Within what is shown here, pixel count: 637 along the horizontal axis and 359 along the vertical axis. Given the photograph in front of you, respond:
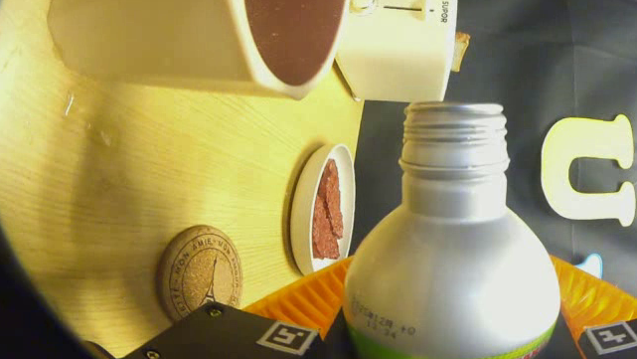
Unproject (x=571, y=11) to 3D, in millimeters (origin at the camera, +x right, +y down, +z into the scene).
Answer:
(641, -516, 557)

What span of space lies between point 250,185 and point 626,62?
948 millimetres

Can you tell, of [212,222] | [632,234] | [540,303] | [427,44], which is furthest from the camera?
[632,234]

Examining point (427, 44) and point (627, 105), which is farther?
point (627, 105)

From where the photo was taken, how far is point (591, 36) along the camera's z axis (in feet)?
1.78

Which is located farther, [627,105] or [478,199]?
[627,105]

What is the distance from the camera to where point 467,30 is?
63.7 cm

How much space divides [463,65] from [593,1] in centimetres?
51.3

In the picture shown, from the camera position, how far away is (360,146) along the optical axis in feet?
2.21

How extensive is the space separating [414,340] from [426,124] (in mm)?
66

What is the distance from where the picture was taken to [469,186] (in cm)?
7.5

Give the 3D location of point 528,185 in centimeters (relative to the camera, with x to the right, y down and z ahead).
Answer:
(43.9, 2.8, 59.2)

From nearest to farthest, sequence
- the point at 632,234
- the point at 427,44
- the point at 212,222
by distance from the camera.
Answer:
1. the point at 212,222
2. the point at 427,44
3. the point at 632,234

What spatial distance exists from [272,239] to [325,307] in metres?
0.23

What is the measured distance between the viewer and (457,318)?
0.228ft

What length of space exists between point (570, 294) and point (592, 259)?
2.385 feet

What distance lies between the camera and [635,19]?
0.49 m

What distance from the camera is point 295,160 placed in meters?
0.36

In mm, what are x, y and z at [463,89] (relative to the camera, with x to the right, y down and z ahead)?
(312, -228, 636)

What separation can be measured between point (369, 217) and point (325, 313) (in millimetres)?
576

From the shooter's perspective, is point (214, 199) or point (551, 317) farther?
point (214, 199)

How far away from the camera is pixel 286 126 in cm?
33.5

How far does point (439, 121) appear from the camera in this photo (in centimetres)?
7.6
